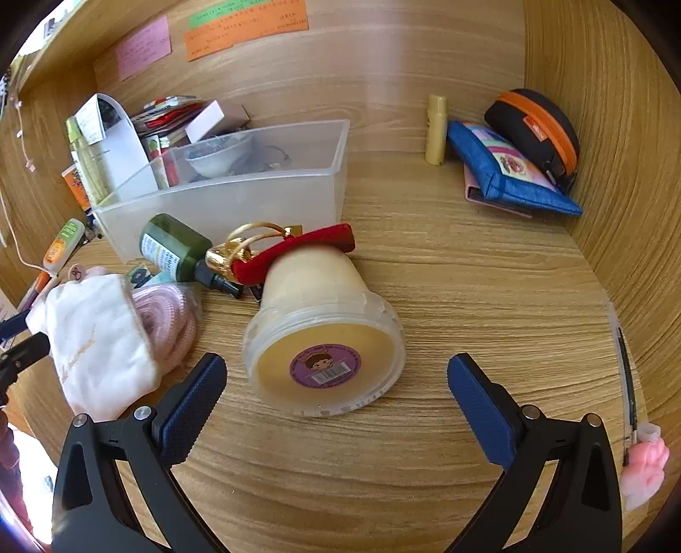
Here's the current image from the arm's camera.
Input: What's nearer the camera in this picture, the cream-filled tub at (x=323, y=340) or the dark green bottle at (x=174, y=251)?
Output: The cream-filled tub
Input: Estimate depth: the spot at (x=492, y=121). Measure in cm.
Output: 24.4 cm
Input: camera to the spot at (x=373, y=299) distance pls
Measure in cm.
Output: 9.5 cm
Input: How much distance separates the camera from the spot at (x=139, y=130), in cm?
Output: 24.5 cm
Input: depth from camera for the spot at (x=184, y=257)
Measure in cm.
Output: 16.2 cm
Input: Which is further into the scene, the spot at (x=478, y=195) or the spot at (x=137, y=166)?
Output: The spot at (x=137, y=166)
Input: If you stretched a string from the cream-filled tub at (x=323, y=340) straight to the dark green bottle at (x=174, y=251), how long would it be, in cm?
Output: 13.8 cm
